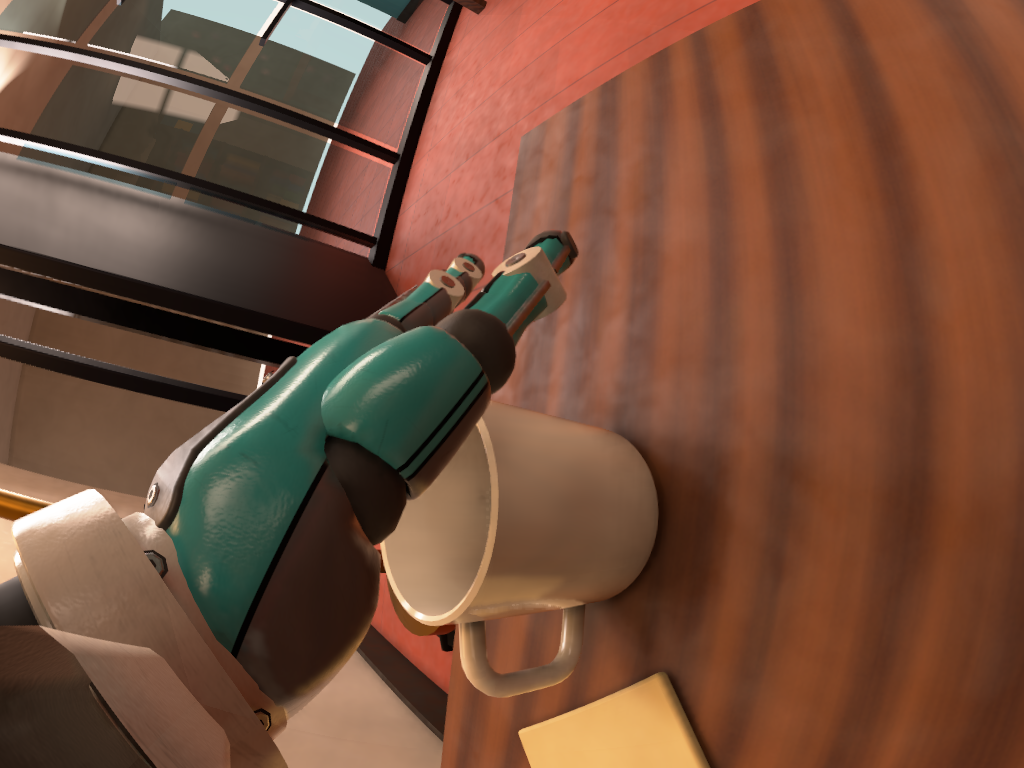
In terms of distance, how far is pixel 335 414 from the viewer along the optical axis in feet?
0.189

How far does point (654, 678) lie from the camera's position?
0.595 feet

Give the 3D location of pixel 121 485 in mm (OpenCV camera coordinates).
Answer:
(-4758, 1237, 4243)

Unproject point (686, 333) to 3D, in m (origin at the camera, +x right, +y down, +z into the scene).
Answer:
(0.087, -0.025, 0.223)

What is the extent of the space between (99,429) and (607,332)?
6378mm

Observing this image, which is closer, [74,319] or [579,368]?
[579,368]

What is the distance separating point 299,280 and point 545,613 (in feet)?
4.929

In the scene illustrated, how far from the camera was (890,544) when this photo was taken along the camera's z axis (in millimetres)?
126

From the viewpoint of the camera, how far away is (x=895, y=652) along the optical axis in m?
0.110

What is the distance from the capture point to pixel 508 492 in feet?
0.512

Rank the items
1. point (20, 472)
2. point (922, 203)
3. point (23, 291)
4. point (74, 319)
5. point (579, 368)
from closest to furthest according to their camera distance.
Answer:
point (922, 203), point (579, 368), point (23, 291), point (20, 472), point (74, 319)

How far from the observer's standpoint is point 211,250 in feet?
4.270

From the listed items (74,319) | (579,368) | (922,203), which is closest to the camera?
(922,203)

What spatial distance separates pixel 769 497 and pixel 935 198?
147mm

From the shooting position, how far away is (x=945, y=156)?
0.396ft

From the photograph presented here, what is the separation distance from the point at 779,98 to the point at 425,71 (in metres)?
2.787

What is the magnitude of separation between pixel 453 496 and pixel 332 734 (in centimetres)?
94.3

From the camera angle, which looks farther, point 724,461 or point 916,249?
point 724,461

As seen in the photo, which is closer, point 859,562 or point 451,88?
point 859,562

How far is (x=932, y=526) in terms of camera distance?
4.49 inches

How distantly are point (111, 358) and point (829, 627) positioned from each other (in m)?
6.520

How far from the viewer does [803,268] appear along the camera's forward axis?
0.578 feet

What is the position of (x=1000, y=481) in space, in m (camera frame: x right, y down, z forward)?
(0.168, 0.033, 0.096)
